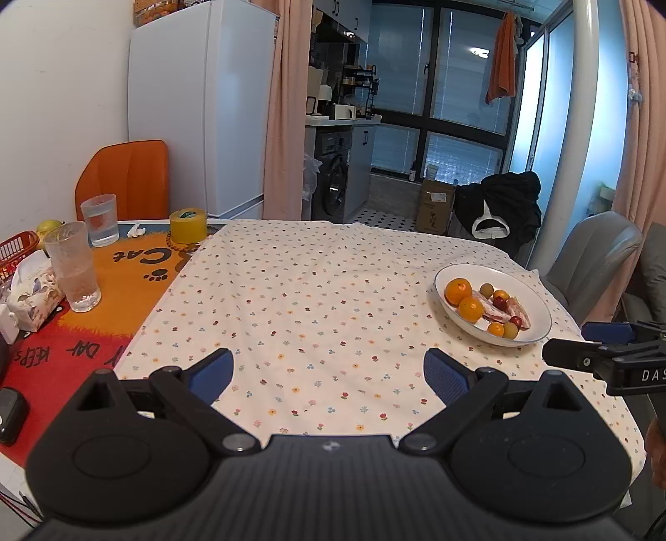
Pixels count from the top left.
### Which is further off, pixel 504,137 or pixel 145,358? Answer in a sentence.
Depth comparison of pixel 504,137 and pixel 145,358: the farther is pixel 504,137.

### I want to know how far pixel 361,112 is from the camera. Answer in a sentence.
In camera coordinates, pixel 361,112 has a depth of 2.48 m.

### Tell me the distance from the viewpoint to pixel 417,210. Answer in a sentence.
In camera coordinates, pixel 417,210 has a depth of 2.74 m.

### need distance pixel 580,196 to pixel 456,118
Answer in a sentence.
The real-world distance between pixel 580,196 and pixel 456,118 is approximately 1.76 m.

### Need the camera-distance difference: pixel 456,118 minus pixel 580,196. Answer in a sentence.
The depth offset of pixel 456,118 relative to pixel 580,196 is 1.38 m.

